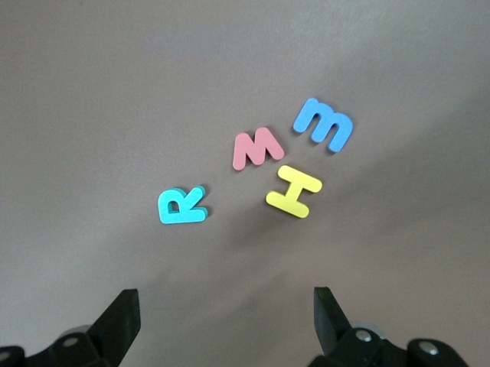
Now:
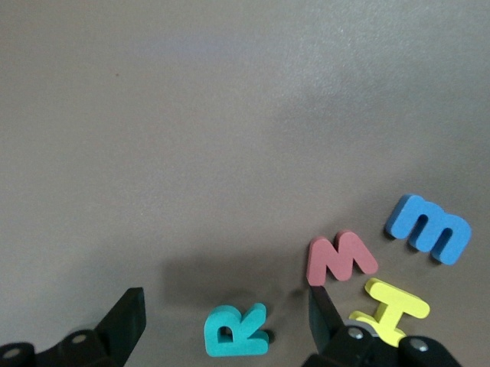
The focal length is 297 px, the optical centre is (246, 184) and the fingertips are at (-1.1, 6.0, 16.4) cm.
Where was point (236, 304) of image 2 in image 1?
[182, 187]
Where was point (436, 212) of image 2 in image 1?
[327, 111]
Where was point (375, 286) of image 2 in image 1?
[282, 168]
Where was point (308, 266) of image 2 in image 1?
[233, 155]
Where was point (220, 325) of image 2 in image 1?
[169, 200]
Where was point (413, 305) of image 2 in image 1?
[310, 182]
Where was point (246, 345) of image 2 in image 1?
[189, 215]
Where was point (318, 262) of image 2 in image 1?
[240, 151]
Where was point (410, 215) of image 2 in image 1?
[307, 114]
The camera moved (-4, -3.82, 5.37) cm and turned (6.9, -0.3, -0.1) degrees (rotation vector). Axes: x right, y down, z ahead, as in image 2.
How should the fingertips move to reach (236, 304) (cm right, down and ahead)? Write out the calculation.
Match in image 1: (182, 187)
Lens distortion: small
Corrected for the turn = (182, 187) rotated by (-6.9, 0.3, 0.1) degrees = (183, 223)
Parallax in y = 223 - 304 = -81 px
Pixels from centre = 223 - 184 = 39 px
Depth = (focal length * move down - pixels from centre * move ahead) / parallax = (297 * (-3.82) - 39 * 5.37) / (-81) = (-1134.54 - 209.43) / (-81) = -1343.97 / (-81) = 16.6 cm
Right of the camera = (x - centre x) * depth / focal length = (236 - 246) * 16.6 / 297 = -0.6 cm
Down from the camera = (y - centre y) * depth / focal length = (304 - 184) * 16.6 / 297 = 6.7 cm
Offset = (right, down, depth) - fingertips = (-0.6, 6.7, 16.6) - (-1.1, 6.0, 16.4) = (0.5, 0.7, 0.2) cm
Would closing now pinch that exact spot? yes
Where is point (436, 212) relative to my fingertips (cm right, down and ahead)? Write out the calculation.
Match in image 1: (327, 111)
Lens distortion: small
Corrected for the turn = (327, 111) rotated by (-6.9, 0.3, 0.1) degrees = (327, 148)
Parallax in x = 327 - 436 = -109 px
Pixels from centre = 327 - 246 = 81 px
Depth = (focal length * move right - pixels from centre * move ahead) / parallax = (297 * (-4) - 81 * 5.37) / (-109) = (-1188 - 434.97) / (-109) = -1622.97 / (-109) = 14.9 cm
Right of the camera = (x - centre x) * depth / focal length = (436 - 246) * 14.9 / 297 = 9.5 cm
Down from the camera = (y - centre y) * depth / focal length = (212 - 184) * 14.9 / 297 = 1.4 cm
Offset = (right, down, depth) - fingertips = (9.5, 1.4, 14.9) - (-1.1, 6.0, 16.4) = (10.6, -4.6, -1.5) cm
Would closing now pinch that exact spot? no
